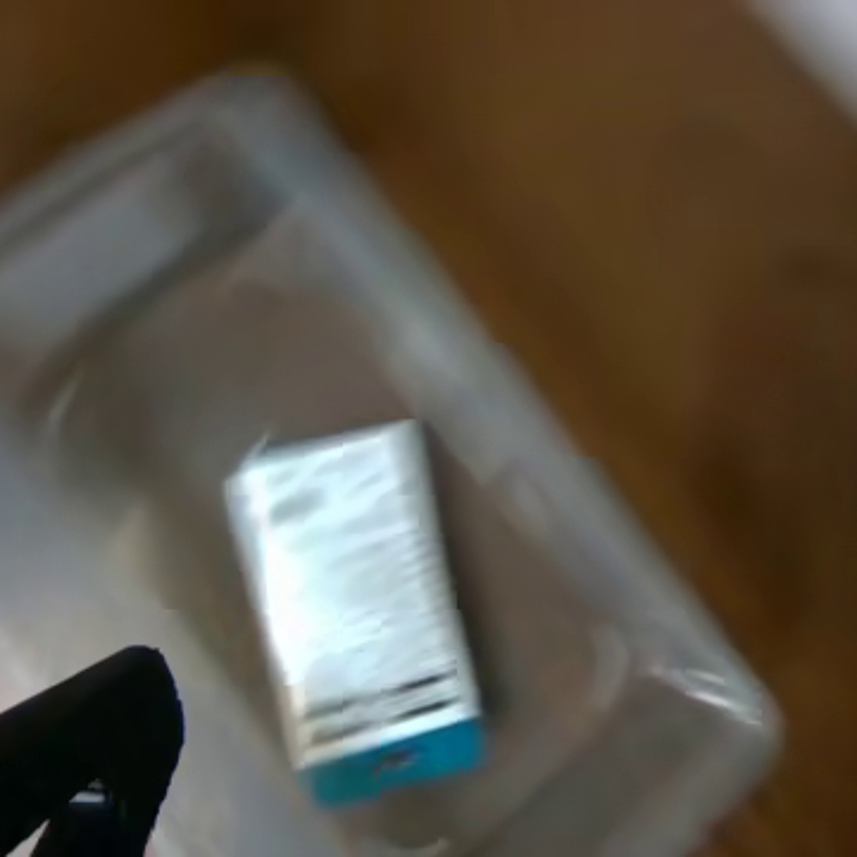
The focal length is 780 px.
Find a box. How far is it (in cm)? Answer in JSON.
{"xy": [355, 605], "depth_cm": 33.1}
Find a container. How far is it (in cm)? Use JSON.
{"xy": [10, 239], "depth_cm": 26.7}
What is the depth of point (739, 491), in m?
0.386
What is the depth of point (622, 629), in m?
0.372
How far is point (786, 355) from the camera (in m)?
0.397
